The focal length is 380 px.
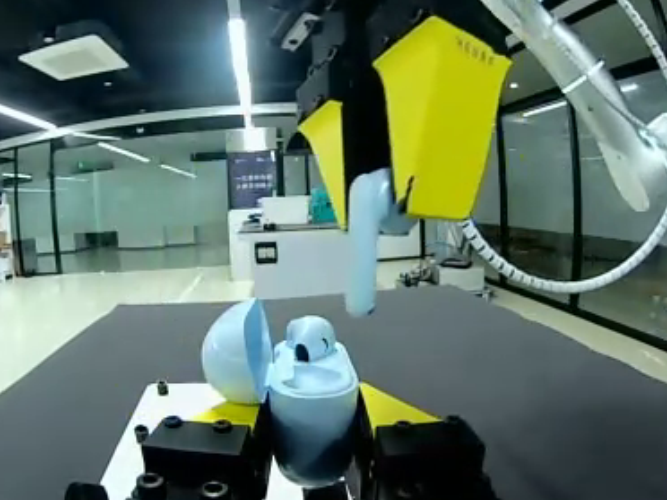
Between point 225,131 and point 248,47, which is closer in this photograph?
point 248,47

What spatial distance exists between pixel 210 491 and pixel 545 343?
450mm

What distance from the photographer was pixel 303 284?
251.4cm

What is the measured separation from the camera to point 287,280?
249.3 cm

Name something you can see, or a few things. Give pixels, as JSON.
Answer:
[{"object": "hinged lid", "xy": [233, 350]}]

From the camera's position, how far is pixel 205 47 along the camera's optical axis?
136.21 inches

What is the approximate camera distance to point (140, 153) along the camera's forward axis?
4.528 meters

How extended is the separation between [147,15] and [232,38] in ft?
2.775

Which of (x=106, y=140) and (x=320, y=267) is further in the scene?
(x=106, y=140)

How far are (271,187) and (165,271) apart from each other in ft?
5.664

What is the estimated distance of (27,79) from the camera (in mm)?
2983

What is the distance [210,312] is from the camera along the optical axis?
0.615 m

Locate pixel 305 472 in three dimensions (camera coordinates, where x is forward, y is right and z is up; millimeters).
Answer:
(97, -8, -65)

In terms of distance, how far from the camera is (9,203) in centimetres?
423.0

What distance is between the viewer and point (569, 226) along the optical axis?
2.488m

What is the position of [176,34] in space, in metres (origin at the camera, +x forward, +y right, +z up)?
(3.069, -1.543, 2.132)

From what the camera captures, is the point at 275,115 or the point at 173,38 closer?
the point at 173,38

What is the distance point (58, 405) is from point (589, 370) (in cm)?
53.3
